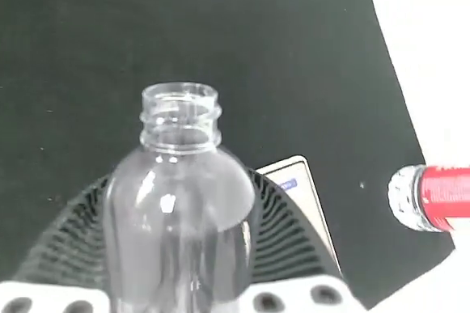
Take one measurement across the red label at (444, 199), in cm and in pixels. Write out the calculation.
Real size: about 5.9 cm
Opposite edges: (444, 168), (444, 230)
Size in pixels = 230 - 168 = 62 px
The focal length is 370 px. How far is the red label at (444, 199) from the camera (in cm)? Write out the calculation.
Depth = focal length * real size / size in pixels = 370 * 5.9 / 62 = 35.2 cm
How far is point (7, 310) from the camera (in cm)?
7.3
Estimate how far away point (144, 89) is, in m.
0.27
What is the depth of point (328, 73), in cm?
35.5
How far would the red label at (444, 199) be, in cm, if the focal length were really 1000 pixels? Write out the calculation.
Depth = focal length * real size / size in pixels = 1000 * 5.9 / 62 = 95.2 cm
